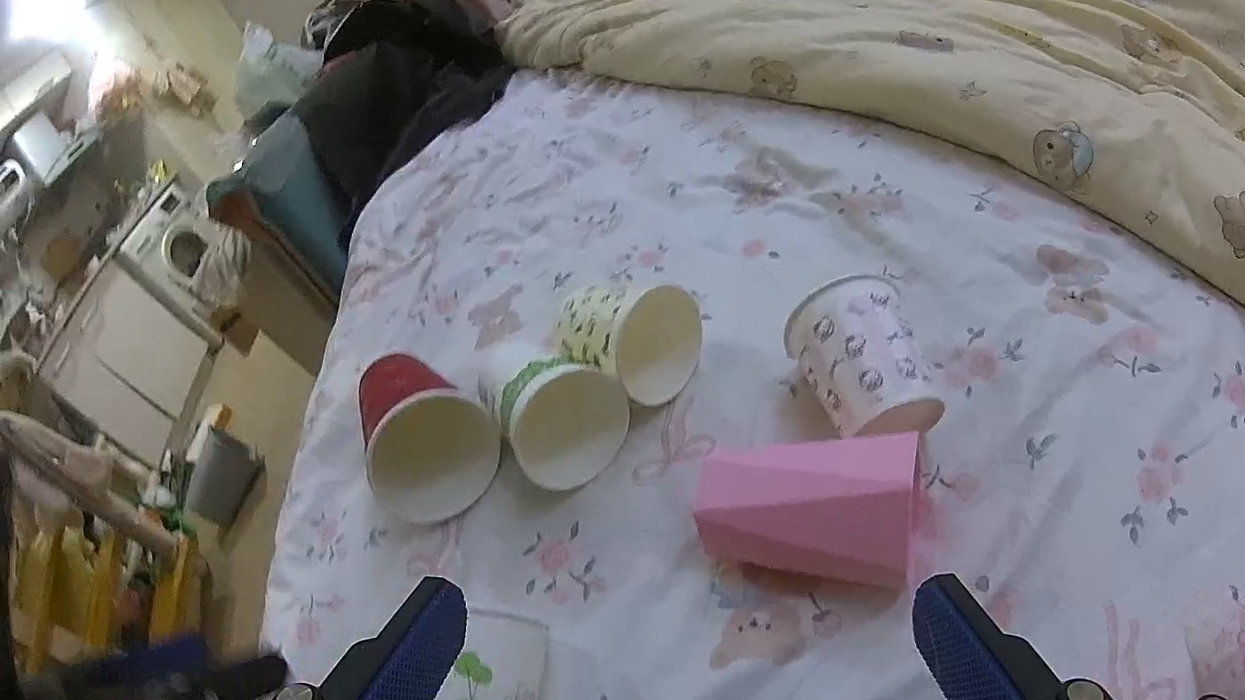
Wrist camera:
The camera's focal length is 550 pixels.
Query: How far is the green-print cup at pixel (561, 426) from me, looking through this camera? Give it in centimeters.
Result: 29.4 centimeters
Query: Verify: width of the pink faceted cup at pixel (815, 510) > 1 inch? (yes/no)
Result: yes
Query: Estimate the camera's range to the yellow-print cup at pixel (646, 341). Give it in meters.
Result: 0.308 meters
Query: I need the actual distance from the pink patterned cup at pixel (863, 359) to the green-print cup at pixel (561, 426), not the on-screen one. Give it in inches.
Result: 6.4 inches
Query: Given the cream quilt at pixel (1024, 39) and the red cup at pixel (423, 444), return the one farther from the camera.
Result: the cream quilt
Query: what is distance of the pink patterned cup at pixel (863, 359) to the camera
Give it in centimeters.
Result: 24.2 centimeters
